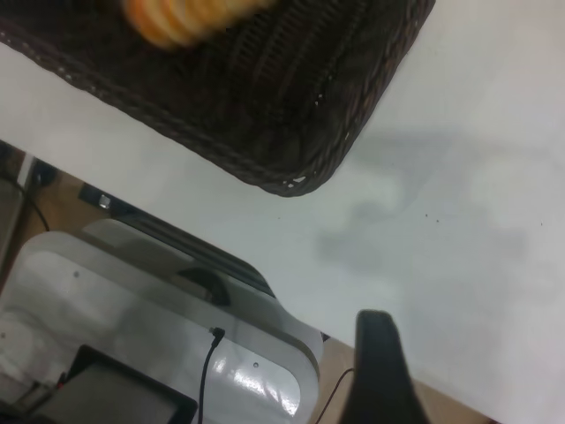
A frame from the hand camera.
Prompt: Is it the spot at 257,338 or the spot at 20,47 that's farther from the camera?
A) the spot at 20,47 B) the spot at 257,338
Response: B)

Prompt: From the camera's point of view, is the spot at 139,217 more than 49 centimeters away?
A) Yes B) No
Response: A)

Prompt: Tell me how far into the scene the spot at 465,119 sits, measured from the camera.
A) 42.4 centimeters B) 21.6 centimeters C) 11.0 centimeters
Response: A)

Prompt: The spot at 214,55 from the spot at 347,320, distance?
A) 24.3 centimeters B) 38.8 centimeters
Response: A)

